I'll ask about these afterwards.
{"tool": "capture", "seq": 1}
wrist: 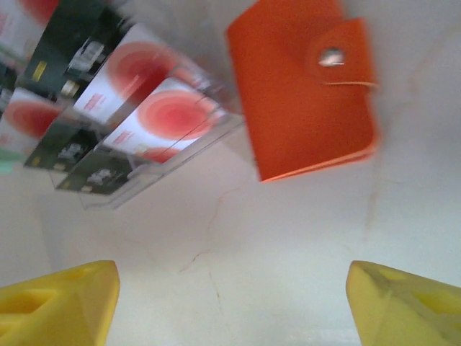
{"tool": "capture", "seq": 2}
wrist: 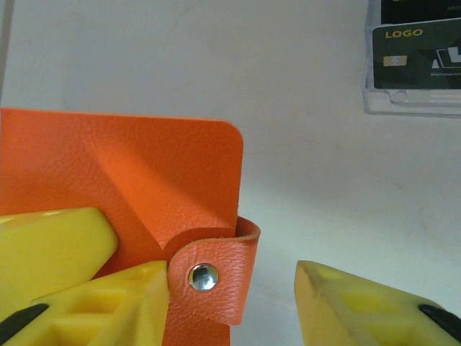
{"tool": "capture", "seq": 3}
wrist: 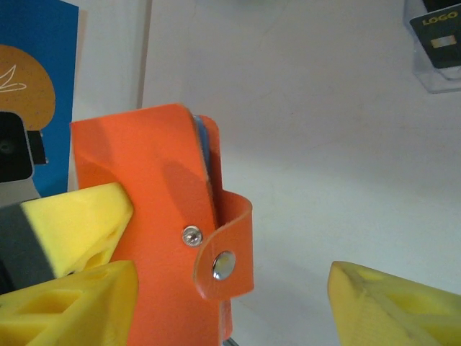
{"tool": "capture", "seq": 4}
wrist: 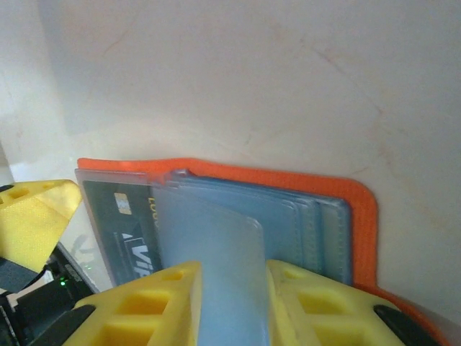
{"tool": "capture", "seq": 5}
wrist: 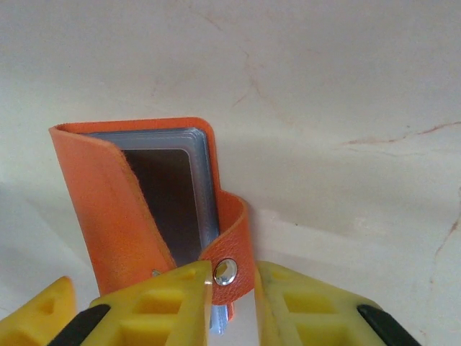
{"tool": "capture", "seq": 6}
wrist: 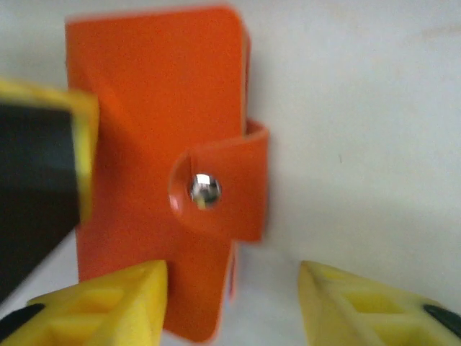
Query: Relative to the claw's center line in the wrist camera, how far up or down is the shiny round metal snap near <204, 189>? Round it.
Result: up by 3 centimeters
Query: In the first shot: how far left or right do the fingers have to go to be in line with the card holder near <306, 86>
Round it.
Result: right by 4 centimeters
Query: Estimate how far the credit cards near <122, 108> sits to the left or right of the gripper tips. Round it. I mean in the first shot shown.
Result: left by 8 centimeters
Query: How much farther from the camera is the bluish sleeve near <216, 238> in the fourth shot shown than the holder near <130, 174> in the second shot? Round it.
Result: 3 centimeters
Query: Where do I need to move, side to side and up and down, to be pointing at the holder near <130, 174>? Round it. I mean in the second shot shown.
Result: left by 3 centimeters, then up by 4 centimeters
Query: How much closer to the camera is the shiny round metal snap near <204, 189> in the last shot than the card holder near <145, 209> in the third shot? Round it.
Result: 3 centimeters
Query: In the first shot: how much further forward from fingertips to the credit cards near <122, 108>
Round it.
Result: 13 centimeters
